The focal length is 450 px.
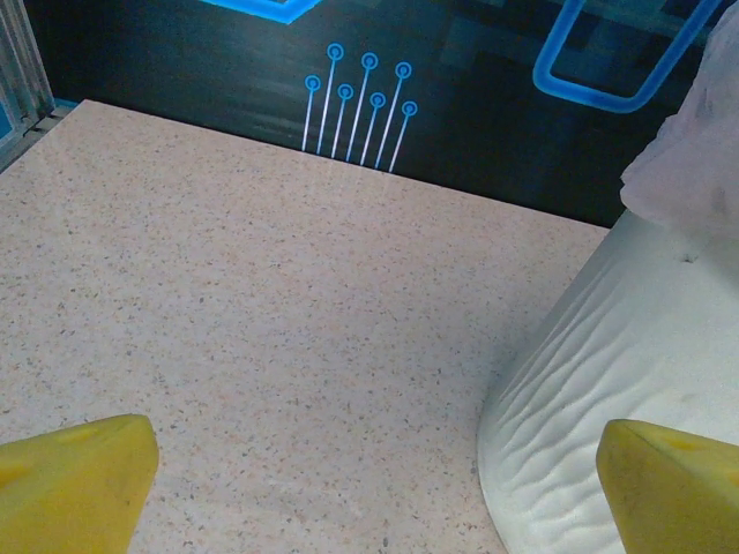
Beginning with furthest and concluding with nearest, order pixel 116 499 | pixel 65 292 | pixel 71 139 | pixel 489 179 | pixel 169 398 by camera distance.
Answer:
pixel 489 179 > pixel 71 139 > pixel 65 292 > pixel 169 398 > pixel 116 499

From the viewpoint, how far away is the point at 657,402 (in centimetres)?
18.1

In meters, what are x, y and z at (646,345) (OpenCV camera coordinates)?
(0.116, 0.029, 0.186)

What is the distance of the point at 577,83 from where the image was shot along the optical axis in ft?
1.533

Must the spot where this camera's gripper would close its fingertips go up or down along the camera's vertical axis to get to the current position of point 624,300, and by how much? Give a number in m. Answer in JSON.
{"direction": "up", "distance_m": 0.023}

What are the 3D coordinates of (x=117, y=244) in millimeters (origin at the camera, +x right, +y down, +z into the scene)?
(-224, -29, 397)

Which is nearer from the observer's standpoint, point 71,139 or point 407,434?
point 407,434

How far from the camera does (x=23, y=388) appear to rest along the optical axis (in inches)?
11.88

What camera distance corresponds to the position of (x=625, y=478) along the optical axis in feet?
0.274

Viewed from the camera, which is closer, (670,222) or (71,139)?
(670,222)

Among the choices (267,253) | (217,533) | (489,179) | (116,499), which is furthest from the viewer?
(489,179)

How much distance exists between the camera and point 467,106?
0.496 metres

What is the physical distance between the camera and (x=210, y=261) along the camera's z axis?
408mm

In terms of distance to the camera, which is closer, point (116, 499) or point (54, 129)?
point (116, 499)

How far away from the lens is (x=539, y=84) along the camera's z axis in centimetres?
47.2

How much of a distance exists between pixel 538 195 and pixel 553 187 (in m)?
0.020

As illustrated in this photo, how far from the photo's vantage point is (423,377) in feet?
1.241

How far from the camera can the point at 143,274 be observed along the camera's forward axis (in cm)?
38.3

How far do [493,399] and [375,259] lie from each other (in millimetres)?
182

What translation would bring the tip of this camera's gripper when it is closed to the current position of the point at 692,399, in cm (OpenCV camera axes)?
(12.0, 1.2, 7.4)

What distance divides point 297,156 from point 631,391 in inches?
17.50

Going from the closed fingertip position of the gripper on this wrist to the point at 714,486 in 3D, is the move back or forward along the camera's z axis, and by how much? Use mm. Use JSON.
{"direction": "back", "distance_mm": 30}

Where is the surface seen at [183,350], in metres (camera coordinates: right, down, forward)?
(-0.144, 0.057, 0.346)

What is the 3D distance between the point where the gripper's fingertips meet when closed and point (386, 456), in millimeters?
255

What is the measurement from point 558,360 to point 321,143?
0.395m

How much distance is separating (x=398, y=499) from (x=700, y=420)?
8.05 inches

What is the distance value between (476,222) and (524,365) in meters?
0.266
